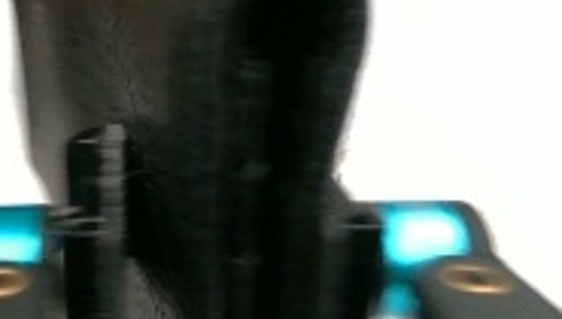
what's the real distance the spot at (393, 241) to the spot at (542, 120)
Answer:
Approximately 19.1cm
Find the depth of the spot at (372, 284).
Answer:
Approximately 8.8cm
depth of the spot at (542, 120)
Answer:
Approximately 26.5cm
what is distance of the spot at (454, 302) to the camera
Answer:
Approximately 7.7cm
